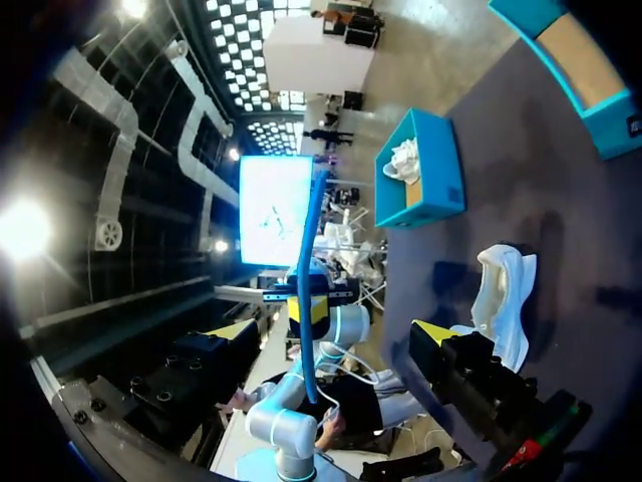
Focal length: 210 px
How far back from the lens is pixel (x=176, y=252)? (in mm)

The camera is 4506 mm from pixel (x=176, y=252).

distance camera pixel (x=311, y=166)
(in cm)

The camera is 170 cm from pixel (x=311, y=166).

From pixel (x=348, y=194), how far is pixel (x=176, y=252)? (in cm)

About 482 cm apart.

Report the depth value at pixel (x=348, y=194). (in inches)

The camera is 193 in from pixel (x=348, y=194).

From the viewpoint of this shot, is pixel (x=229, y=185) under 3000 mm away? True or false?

False

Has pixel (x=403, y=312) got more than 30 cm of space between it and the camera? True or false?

True

